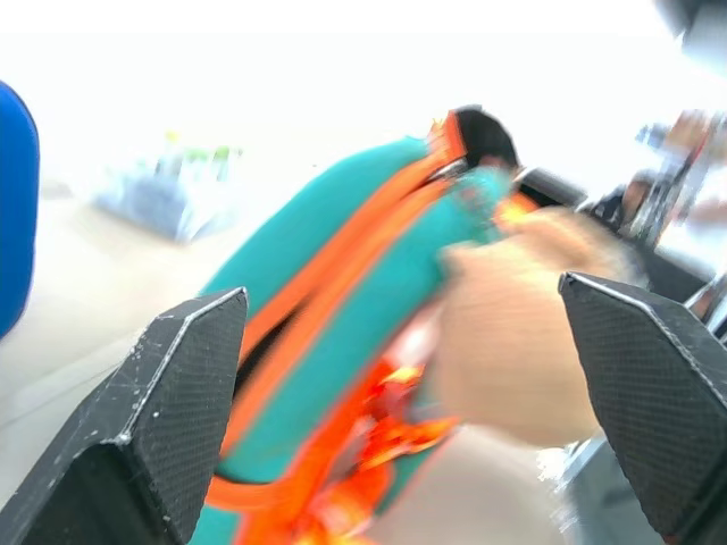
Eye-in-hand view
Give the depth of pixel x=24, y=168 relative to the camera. About 27.0cm.
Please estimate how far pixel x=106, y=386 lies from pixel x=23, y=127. About 27.3cm.
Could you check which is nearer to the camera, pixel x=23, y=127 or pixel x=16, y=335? Pixel x=23, y=127.
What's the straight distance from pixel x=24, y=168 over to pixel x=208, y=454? About 28.1cm.
